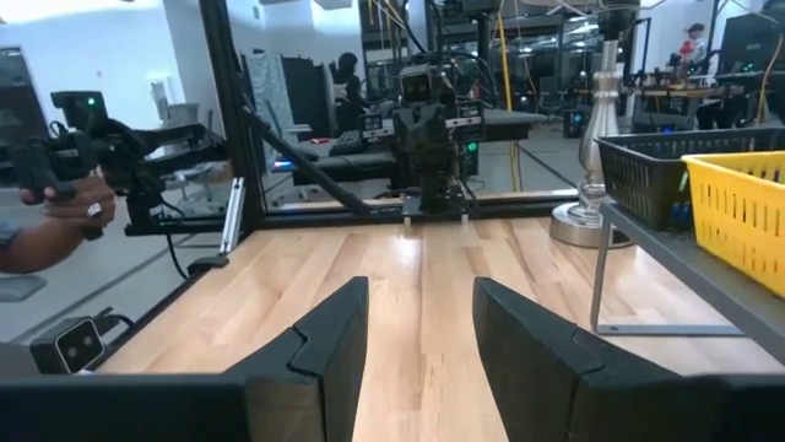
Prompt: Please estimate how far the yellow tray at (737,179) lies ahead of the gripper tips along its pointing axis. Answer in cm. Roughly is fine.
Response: Roughly 10 cm ahead of the tips.

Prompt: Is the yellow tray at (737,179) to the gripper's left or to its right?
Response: Right!

